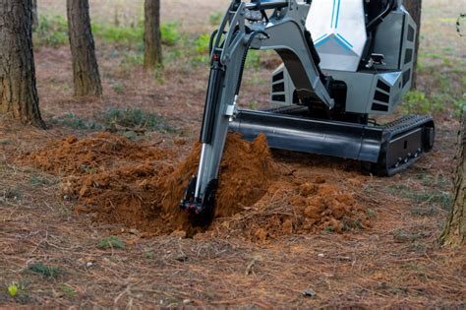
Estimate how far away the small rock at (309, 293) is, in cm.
726.2
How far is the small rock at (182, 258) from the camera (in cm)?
813.6
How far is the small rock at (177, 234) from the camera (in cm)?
913.0
